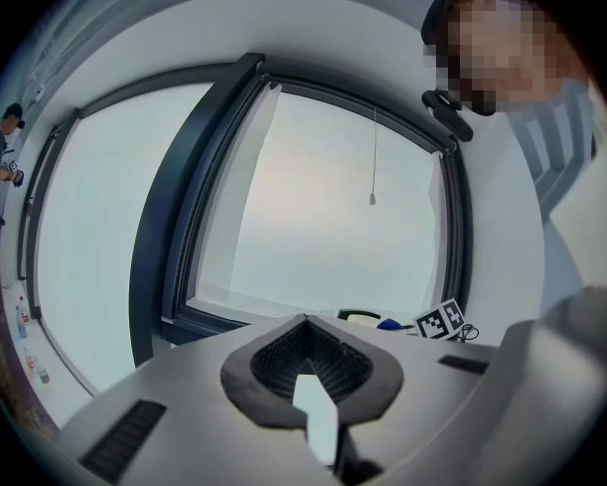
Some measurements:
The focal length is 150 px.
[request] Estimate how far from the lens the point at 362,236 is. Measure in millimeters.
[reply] 401
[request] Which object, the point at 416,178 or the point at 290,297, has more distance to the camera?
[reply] point at 416,178
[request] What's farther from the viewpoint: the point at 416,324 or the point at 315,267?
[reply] point at 315,267
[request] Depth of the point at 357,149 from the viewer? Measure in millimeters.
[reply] 420
